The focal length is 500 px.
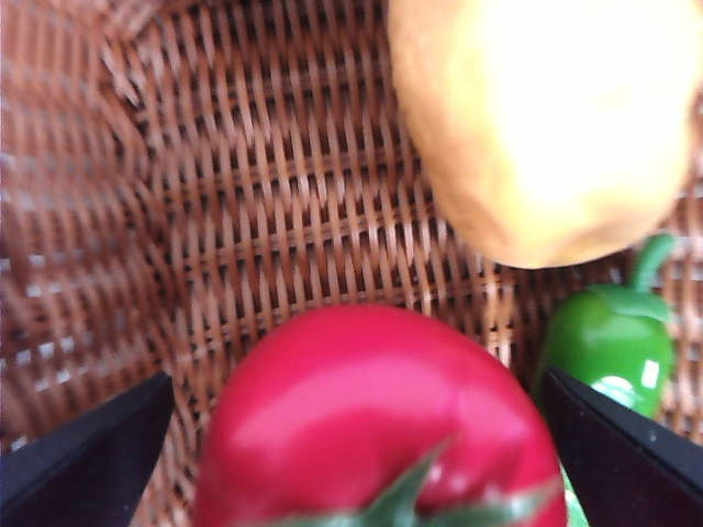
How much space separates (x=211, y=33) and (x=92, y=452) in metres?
0.114

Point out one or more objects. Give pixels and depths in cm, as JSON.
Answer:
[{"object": "orange-yellow fruit", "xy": [545, 122], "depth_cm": 9.6}, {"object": "tomato", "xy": [379, 423], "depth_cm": 8.7}, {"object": "small green pepper", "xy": [610, 346], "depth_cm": 12.7}]

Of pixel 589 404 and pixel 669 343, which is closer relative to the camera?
pixel 589 404

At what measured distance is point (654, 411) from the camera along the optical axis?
0.124 meters

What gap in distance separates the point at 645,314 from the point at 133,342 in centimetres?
13.5

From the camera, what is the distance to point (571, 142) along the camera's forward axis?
9.7cm

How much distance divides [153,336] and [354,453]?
0.281 feet

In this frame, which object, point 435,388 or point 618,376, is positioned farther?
point 618,376

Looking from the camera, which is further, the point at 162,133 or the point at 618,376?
the point at 162,133

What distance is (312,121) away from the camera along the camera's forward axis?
14.9 cm

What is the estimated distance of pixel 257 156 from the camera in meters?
0.150

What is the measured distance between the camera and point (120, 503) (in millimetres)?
100

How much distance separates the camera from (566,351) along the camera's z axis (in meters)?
0.132

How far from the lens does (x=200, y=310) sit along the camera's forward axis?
0.155 meters

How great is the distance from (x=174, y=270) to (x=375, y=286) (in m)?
0.062

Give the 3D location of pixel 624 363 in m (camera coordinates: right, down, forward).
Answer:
(0.066, 0.025, 0.125)

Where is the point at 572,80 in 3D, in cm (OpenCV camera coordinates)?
(4.1, -3.5, 9.6)

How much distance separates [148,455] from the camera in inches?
4.33
